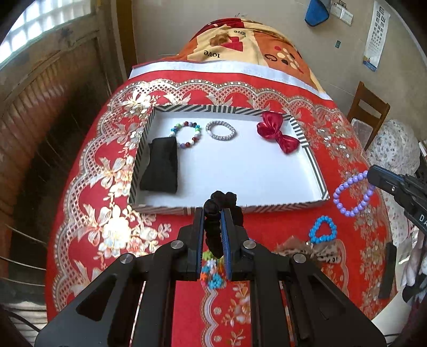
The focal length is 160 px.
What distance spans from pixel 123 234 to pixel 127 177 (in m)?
0.104

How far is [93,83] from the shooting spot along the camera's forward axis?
16.33 inches

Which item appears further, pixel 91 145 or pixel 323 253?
pixel 91 145

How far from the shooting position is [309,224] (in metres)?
0.246

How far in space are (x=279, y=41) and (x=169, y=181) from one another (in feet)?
2.370

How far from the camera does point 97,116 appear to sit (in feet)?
1.122

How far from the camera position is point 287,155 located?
0.323 metres

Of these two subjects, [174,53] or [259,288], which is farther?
[174,53]

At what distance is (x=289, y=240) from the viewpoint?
0.215m

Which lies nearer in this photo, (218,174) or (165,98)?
(218,174)

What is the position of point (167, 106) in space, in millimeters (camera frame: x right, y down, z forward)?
(-92, -147, 322)

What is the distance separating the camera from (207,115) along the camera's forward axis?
0.351m

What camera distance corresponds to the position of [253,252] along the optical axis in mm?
73

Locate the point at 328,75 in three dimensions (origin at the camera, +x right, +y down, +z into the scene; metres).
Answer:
(0.657, -0.559, 0.622)

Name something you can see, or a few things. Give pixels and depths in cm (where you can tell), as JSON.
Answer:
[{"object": "tray", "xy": [315, 165], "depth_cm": 27.9}, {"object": "black bracelet", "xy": [222, 203]}]

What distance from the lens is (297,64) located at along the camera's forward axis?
480mm

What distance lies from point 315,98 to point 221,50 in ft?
1.147

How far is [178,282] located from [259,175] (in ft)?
0.735
